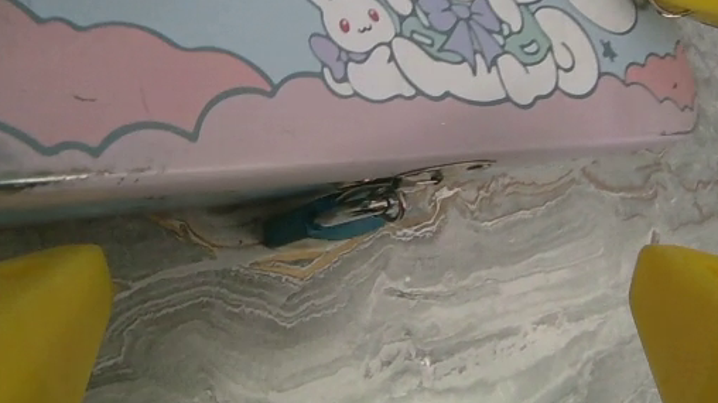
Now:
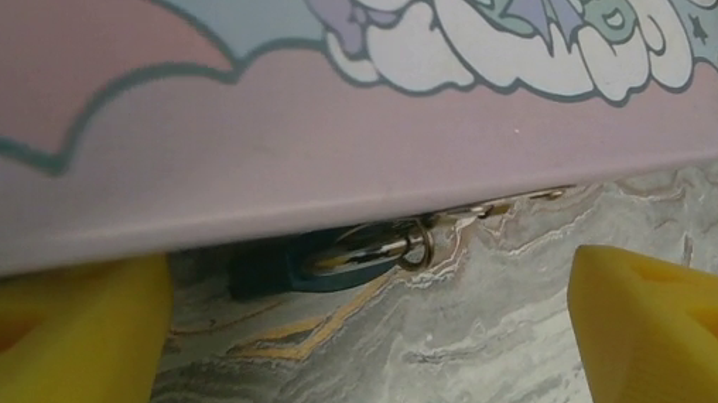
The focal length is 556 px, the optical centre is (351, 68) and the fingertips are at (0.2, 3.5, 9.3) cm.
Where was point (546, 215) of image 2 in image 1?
[518, 197]
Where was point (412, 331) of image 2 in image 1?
[393, 272]
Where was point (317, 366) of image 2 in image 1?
[316, 286]
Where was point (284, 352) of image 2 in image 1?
[292, 271]
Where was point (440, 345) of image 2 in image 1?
[416, 286]
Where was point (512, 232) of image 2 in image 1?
[486, 207]
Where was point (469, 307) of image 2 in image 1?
[444, 261]
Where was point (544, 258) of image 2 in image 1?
[514, 231]
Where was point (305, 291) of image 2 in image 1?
[316, 238]
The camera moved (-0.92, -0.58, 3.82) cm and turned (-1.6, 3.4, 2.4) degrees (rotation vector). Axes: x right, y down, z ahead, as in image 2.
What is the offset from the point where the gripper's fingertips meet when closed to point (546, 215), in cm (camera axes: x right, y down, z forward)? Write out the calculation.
Same point in image 1: (518, 197)
Lens distortion: small
Without the rotation = (518, 197) rotated by (1.6, -3.4, -2.4) degrees = (487, 173)
Shift in x = 487 - 546 = -59 px
Pixels from centre = 487 - 351 = 136 px
Depth = (focal length · move right - pixels from centre · move ahead) / shift = (556 · (-0.92) - 136 · 3.82) / (-59) = (-511.52 - 519.52) / (-59) = -1031.04 / (-59) = 17.5 cm
Right of the camera = (x - centre x) · depth / focal length = (546 - 351) · 17.5 / 556 = 6.1 cm
Down from the camera = (y - centre y) · depth / focal length = (215 - 68) · 17.5 / 556 = 4.6 cm
From the fingertips = (right, down, depth) - fingertips = (6.1, 4.6, 17.5) - (0.2, 3.5, 9.3) = (5.9, 1.1, 8.2) cm
Would the fingertips close on that exact spot? no
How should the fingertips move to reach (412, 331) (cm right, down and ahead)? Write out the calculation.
Same point in image 1: (393, 272)
Lens distortion: small
Without the rotation = (393, 272) rotated by (1.6, -3.4, -2.4) degrees = (368, 253)
Shift in y = 253 - 331 = -78 px
Pixels from centre = 253 - 68 = 185 px
Depth = (focal length · move down - pixels from centre · move ahead) / shift = (556 · (-0.58) - 185 · 3.82) / (-78) = (-322.48 - 706.7) / (-78) = -1029.18 / (-78) = 13.2 cm
Right of the camera = (x - centre x) · depth / focal length = (412 - 351) · 13.2 / 556 = 1.4 cm
Down from the camera = (y - centre y) · depth / focal length = (331 - 68) · 13.2 / 556 = 6.2 cm
From the fingertips = (right, down, depth) - fingertips = (1.4, 6.2, 13.2) - (0.2, 3.5, 9.3) = (1.2, 2.7, 3.9) cm
Would the fingertips close on that exact spot? no
